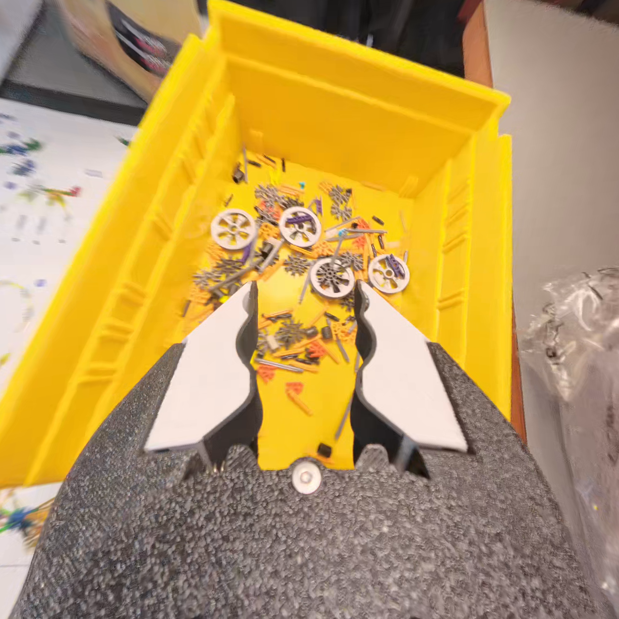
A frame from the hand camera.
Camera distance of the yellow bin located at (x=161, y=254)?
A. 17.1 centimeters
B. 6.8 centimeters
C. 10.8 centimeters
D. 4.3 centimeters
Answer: A
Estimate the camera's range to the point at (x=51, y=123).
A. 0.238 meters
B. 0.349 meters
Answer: A
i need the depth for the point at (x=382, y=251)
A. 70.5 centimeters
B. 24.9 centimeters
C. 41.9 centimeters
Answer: B
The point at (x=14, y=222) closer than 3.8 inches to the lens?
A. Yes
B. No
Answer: B
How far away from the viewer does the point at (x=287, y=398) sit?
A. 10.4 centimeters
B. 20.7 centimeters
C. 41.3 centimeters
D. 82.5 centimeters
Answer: B
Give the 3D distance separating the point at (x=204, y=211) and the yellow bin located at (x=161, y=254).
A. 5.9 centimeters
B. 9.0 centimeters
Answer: A
